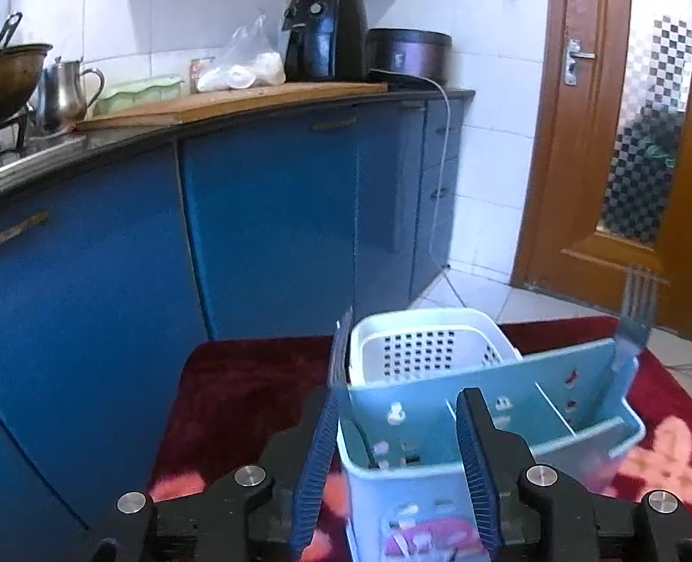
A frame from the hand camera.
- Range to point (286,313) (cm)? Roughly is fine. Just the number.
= 85
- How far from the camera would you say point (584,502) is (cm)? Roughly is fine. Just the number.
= 6
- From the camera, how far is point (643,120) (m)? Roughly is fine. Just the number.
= 1.09
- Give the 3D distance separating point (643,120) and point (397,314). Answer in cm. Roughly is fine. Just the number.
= 138
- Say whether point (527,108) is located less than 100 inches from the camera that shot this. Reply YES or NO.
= YES
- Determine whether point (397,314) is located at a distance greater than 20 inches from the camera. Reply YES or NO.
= NO
